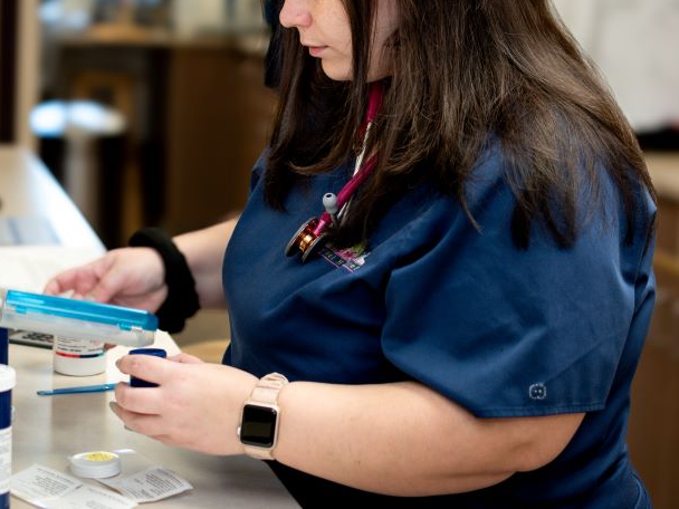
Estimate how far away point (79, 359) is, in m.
1.587
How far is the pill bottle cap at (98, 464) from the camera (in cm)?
129.8
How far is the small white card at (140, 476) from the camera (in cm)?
129.2
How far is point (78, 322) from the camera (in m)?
1.461
